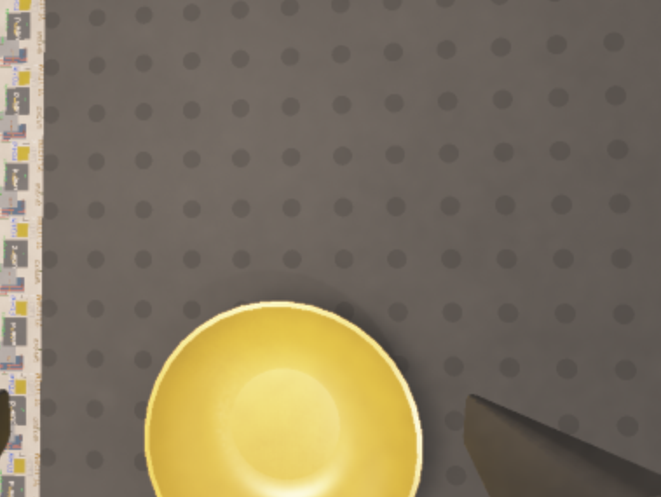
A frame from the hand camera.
If you measured straight from the surface at (613, 11) to the bowl at (283, 424) with a ruler, what would you get in cm? Answer in JSON.
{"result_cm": 35.7}
Guess how far the bowl at (283, 424) is from the lens. [cm] Answer in JSON.
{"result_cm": 45.0}
I'm checking: the surface at (328, 248) further than 20 centimetres from the camera? Answer in JSON.
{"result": true}
Find the distance between the surface at (356, 150) and the camera. [cm] Answer in JSON.
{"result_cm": 45.0}
distance camera the surface at (265, 215)
[cm] Answer in JSON.
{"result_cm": 45.1}
Is the surface at (286, 393) in excess of 70 centimetres from the lens? Answer in JSON.
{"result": false}
